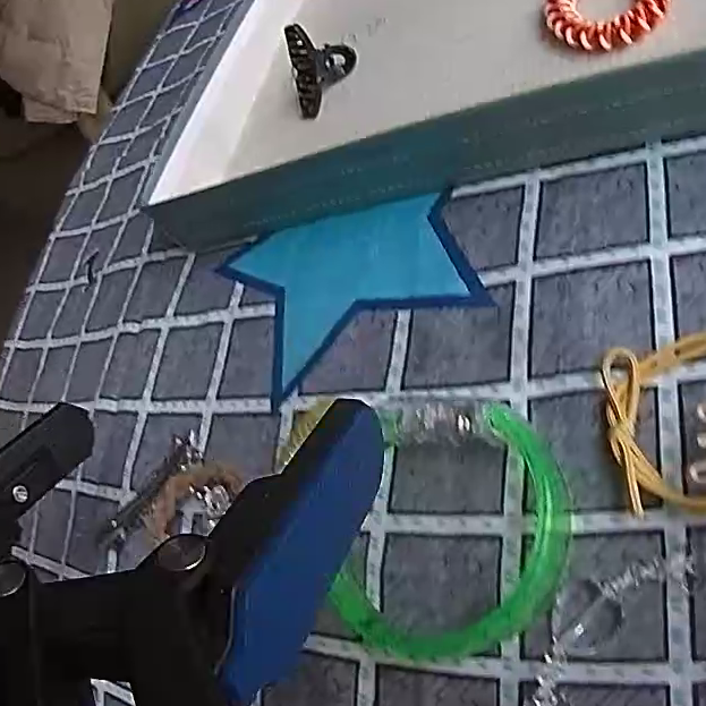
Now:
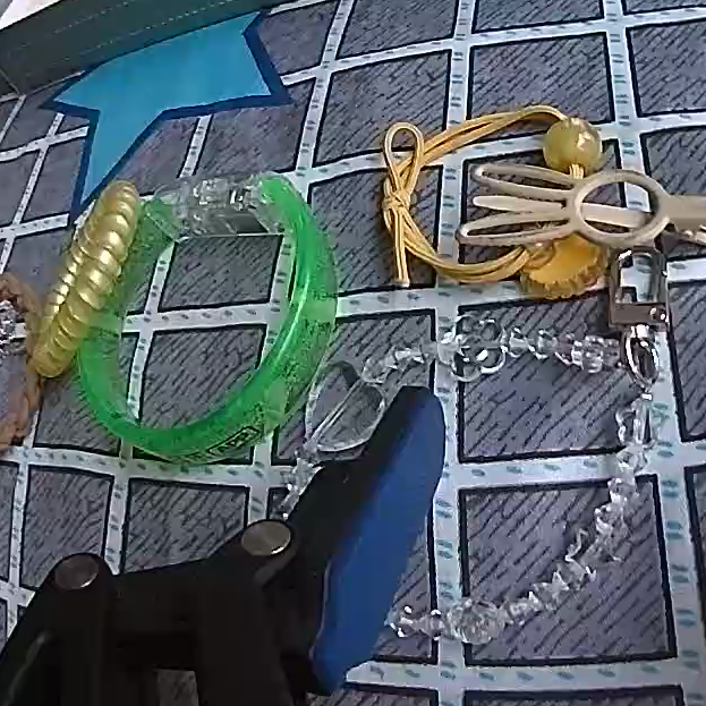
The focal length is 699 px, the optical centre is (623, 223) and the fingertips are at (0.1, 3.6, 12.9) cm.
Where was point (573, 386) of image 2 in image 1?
out of view
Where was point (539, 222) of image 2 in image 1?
out of view
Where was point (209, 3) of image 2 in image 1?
[388, 186]
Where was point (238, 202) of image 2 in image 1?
[465, 427]
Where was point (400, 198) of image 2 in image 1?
[625, 428]
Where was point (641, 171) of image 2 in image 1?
out of view
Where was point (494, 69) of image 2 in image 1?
[695, 282]
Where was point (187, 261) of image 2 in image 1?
[410, 465]
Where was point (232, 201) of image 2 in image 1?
[459, 425]
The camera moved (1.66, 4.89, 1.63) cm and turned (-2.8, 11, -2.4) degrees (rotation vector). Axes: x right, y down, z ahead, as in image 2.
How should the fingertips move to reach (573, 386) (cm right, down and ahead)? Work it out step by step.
In image 1: out of view, so can't triangulate
Depth ≈ 13.4 cm
Right of the camera = (x − centre x) × depth / focal length = (573 − 623) × 13.4 / 699 = -1.0 cm
Down from the camera = (y − centre y) × depth / focal length = (386 − 223) × 13.4 / 699 = 3.1 cm
Offset = (right, down, depth) − fingertips = (-1.0, 3.1, 13.4) − (0.1, 3.6, 12.9) = (-1.1, -0.5, 0.5) cm
Between the fingers? maybe
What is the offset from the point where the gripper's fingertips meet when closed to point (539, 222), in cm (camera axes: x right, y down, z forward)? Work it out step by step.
In image 1: out of view, so can't triangulate
Depth ≈ 14.4 cm
Right of the camera = (x − centre x) × depth / focal length = (539 − 623) × 14.4 / 699 = -1.7 cm
Down from the camera = (y − centre y) × depth / focal length = (222 − 223) × 14.4 / 699 = 0.0 cm
Offset = (right, down, depth) − fingertips = (-1.7, 0.0, 14.4) − (0.1, 3.6, 12.9) = (-1.8, -3.6, 1.5) cm
Between the fingers? no
